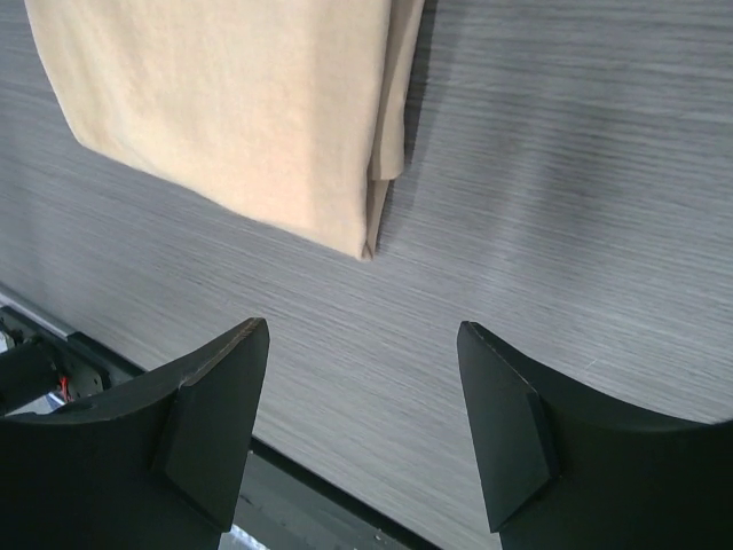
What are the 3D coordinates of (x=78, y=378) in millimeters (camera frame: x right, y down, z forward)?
(-307, 110, 470)

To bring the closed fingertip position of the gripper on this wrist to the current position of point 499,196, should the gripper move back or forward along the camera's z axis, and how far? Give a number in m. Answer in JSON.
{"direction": "forward", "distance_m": 0.054}

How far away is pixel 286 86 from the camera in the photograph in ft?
0.698

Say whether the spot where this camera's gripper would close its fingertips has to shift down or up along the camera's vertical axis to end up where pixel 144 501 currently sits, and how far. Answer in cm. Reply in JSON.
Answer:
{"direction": "down", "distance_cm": 1.8}

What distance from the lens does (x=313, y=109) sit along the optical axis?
212mm

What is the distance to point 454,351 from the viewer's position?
0.243 m

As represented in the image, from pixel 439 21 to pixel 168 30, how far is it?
145 mm

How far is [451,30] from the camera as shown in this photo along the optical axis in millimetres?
189

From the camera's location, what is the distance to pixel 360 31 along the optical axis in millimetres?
188

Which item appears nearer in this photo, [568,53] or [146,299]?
[568,53]

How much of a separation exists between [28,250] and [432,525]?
0.468m

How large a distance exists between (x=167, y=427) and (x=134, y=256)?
33.1 centimetres

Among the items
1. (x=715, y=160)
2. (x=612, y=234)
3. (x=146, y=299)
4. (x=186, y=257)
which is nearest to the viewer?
(x=715, y=160)

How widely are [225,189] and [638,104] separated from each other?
20.7 cm

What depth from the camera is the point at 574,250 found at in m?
0.195

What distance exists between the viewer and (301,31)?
204mm

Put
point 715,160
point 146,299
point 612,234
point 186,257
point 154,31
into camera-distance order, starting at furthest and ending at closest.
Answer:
point 146,299 > point 186,257 > point 154,31 > point 612,234 > point 715,160

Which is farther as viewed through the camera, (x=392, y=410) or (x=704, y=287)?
(x=392, y=410)

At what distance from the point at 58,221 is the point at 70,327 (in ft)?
0.407

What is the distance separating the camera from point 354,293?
264mm

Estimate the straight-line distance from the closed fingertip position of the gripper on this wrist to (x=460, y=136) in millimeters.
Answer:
106

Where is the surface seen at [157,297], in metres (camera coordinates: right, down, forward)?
(-0.174, 0.019, 0.368)

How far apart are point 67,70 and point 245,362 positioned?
27.1cm

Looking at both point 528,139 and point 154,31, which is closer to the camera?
point 528,139

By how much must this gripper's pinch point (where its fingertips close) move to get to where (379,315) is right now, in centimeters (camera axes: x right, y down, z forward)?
(0.9, 0.6, 11.0)

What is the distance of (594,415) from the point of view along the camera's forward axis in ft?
0.230

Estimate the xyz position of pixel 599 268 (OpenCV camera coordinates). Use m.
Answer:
(0.100, -0.002, 0.192)
